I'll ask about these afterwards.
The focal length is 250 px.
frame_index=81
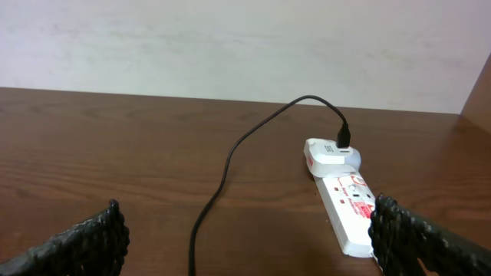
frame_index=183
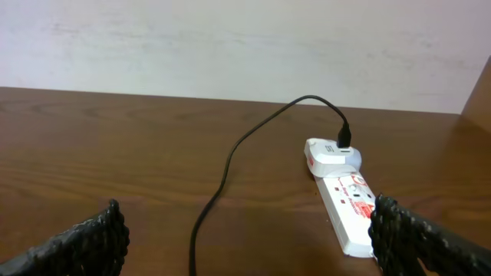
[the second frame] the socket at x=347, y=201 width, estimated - 2.5 in.
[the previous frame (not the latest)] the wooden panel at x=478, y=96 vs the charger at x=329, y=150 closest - The charger.
